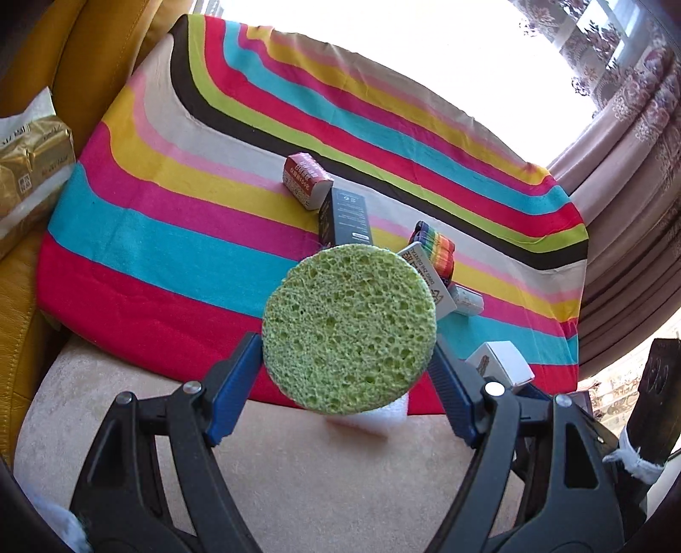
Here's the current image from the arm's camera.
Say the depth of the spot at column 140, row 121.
19.3 centimeters.

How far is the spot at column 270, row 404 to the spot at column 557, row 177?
80.3 centimeters.

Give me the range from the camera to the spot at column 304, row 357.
9.8 centimeters.

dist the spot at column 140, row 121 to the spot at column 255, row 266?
22.6 centimeters.

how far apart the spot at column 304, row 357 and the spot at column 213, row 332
10.4 centimeters.

